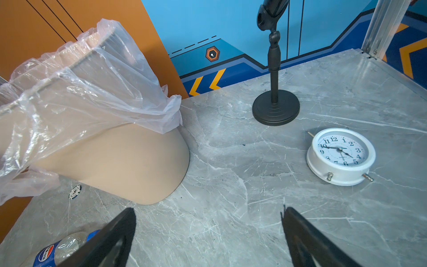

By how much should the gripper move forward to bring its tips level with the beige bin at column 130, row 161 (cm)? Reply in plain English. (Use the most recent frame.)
It's 13.4 cm.
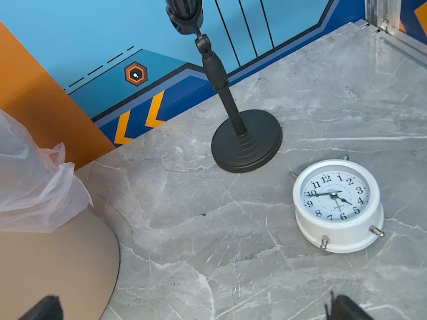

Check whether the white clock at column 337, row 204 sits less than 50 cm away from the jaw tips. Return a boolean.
true
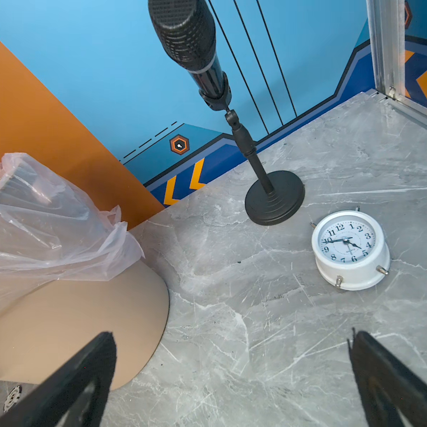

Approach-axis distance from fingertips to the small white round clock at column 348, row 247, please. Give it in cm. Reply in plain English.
The small white round clock at column 348, row 247: 17.6 cm.
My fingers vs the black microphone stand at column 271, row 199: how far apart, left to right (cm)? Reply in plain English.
That's 7.6 cm to the right.
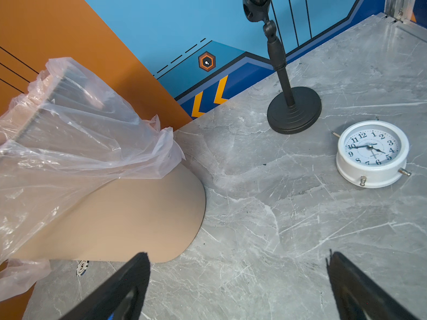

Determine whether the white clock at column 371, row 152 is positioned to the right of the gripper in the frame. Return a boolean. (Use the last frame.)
true
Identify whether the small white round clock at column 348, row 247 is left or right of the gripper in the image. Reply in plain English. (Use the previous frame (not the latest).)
Should be right.
